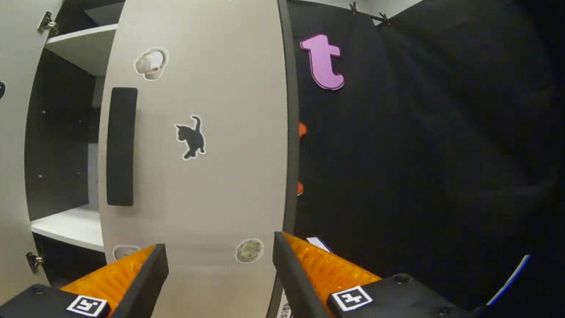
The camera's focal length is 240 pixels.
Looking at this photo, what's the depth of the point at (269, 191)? 291 mm.
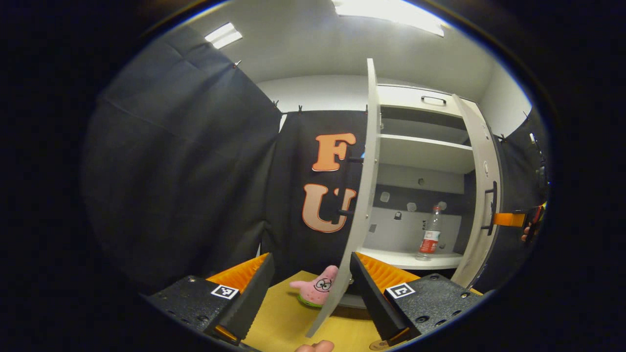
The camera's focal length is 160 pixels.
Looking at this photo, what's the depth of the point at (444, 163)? 477 mm.
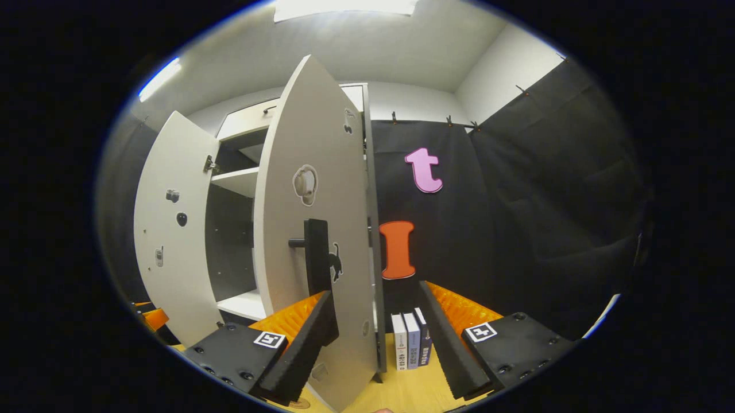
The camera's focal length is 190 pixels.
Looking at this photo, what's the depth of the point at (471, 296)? 719 mm.
